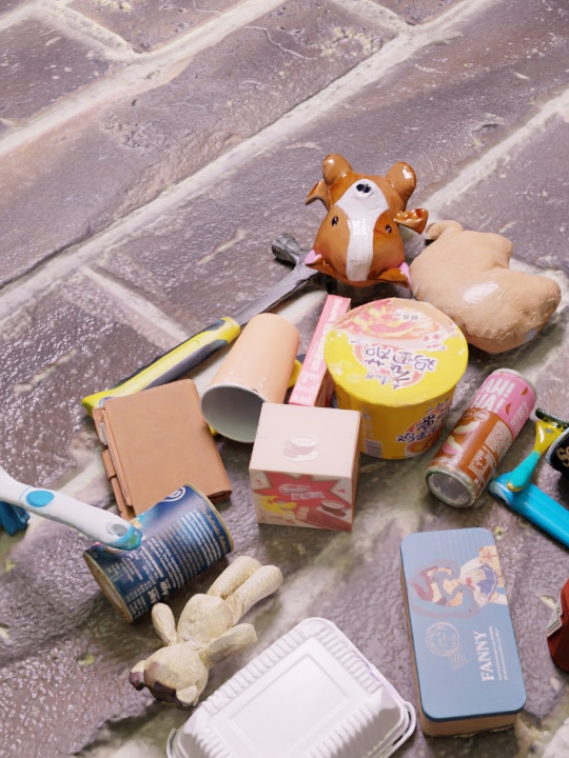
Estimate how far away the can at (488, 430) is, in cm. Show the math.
Edges: (521, 375), (440, 500)
Physical span ≈ 14.8 cm
Apparent span = √((521 - 440)² + (500 - 375)²) = 149 px
Focal length ≈ 970 px
Depth = focal length · physical span / apparent span = 970 · 14.8 / 149 = 96.3 cm
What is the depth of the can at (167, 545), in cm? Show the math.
Edges: (101, 591), (219, 512)
Physical span ≈ 12.5 cm
Apparent span = √((219 - 101)² + (591 - 512)²) = 142 px
Depth = focal length · physical span / apparent span = 970 · 12.5 / 142 = 85.4 cm
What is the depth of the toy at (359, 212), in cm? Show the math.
Edges: (339, 154), (339, 281)
Physical span ≈ 14.4 cm
Apparent span = 281 - 154 = 127 px
Depth = focal length · physical span / apparent span = 970 · 14.4 / 127 = 110.0 cm
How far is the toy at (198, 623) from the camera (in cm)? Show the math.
Edges: (260, 563), (139, 690)
Physical span ≈ 14.9 cm
Apparent span = √((260 - 139)² + (690 - 563)²) = 175 px
Depth = focal length · physical span / apparent span = 970 · 14.9 / 175 = 82.6 cm
